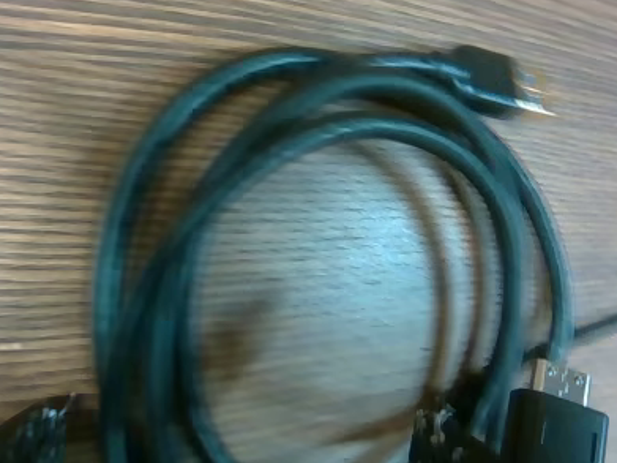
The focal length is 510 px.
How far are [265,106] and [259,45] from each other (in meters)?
0.013

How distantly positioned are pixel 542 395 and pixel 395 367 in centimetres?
4.4

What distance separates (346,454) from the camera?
13.5 cm

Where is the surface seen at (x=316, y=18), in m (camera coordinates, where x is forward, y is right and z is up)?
(0.118, 0.001, 0.048)

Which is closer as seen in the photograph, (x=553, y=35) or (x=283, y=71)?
(x=283, y=71)

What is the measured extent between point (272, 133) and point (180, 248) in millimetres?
32

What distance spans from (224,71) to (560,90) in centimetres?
11.4

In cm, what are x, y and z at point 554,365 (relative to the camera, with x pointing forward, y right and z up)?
(16.5, 7.5, -4.1)

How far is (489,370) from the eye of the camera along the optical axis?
0.527ft

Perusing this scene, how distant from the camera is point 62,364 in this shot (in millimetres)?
93

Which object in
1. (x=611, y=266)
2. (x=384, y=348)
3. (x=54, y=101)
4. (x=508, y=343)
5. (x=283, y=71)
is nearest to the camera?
(x=54, y=101)

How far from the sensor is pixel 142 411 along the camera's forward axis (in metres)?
0.101

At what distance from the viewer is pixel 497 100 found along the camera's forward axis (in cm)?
14.8

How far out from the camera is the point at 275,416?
12.1 cm

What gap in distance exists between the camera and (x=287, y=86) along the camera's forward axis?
11.5 cm

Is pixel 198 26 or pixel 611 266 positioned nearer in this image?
pixel 198 26

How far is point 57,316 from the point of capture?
92 mm

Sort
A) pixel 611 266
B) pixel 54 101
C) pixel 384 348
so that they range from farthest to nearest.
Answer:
pixel 611 266 → pixel 384 348 → pixel 54 101

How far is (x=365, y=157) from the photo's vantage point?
12.9 cm

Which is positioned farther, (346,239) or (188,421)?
(346,239)

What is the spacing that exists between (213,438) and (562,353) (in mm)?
124

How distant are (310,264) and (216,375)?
34 mm

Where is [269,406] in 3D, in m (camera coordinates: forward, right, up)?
(0.120, -0.010, -0.042)
